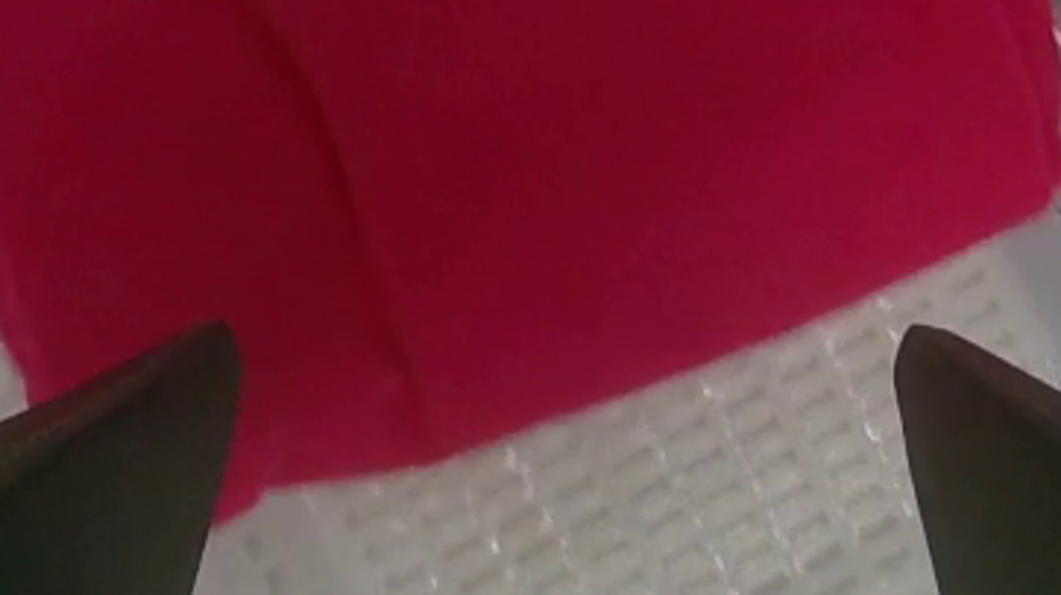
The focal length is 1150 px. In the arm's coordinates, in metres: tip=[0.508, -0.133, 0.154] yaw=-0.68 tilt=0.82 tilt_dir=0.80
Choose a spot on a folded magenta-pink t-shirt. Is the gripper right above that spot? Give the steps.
Folded magenta-pink t-shirt: pixel (505, 156)
Where the gripper would land: (526, 299)
Error right in the image ≈ -0.004 m
Error up in the image ≈ 0.027 m
Image right, in the arm's axes = (cos(yaw), sin(yaw)) = (cos(-0.68), sin(-0.68)) = (0.778, -0.629)
Image up, in the arm's axes = (-sin(yaw), cos(yaw)) = (0.629, 0.778)
Move = error right * image right + error up * image up = -0.004 * (0.778, -0.629) + 0.027 * (0.629, 0.778) = (0.014, 0.024) m
Target = tip + move = (0.508, -0.133) + (0.014, 0.024) = (0.522, -0.109) m
Distance to move = sqrt(0.014^2 + 0.024^2) = 0.028 m
Lined up (within 0.02 m)? 0.028 >= 0.02, so no
